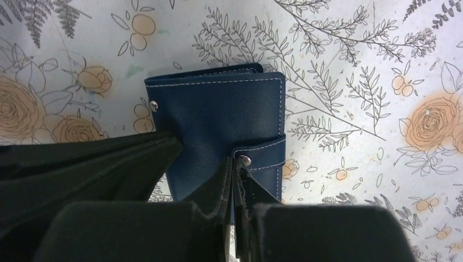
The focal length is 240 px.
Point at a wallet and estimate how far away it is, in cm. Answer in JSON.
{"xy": [217, 106], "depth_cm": 14.4}
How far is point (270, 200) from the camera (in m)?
0.083
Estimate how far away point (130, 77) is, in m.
0.143
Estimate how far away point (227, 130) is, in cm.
14.9
